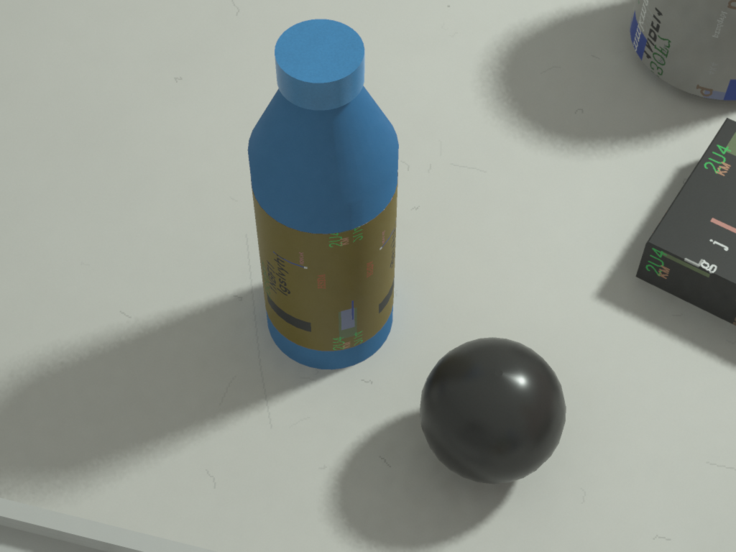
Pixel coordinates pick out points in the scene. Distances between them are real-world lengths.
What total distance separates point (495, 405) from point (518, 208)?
147mm

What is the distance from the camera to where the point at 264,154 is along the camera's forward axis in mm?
439

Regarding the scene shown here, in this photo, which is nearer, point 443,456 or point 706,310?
point 443,456

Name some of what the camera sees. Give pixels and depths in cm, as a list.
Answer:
- ball [492, 410]: 45.7 cm

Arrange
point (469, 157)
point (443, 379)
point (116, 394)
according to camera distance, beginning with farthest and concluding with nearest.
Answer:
point (469, 157) > point (116, 394) > point (443, 379)

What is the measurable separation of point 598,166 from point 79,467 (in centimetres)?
27.7

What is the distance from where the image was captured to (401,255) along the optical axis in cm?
56.3

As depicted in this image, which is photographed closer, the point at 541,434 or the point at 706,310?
the point at 541,434

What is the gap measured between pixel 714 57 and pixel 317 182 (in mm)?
251

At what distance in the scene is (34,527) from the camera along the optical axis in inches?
18.74

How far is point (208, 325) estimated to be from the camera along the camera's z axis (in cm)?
54.1

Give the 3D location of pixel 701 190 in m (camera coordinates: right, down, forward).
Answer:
(0.148, -0.038, 0.552)

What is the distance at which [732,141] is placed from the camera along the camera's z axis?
56.8cm

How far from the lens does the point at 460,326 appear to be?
54.1 cm

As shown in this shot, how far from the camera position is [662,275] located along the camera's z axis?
21.45 inches

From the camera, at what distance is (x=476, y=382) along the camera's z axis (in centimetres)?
46.1

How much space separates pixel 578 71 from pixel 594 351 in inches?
6.58

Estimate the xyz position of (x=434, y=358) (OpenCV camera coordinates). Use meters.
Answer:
(0.028, 0.035, 0.532)
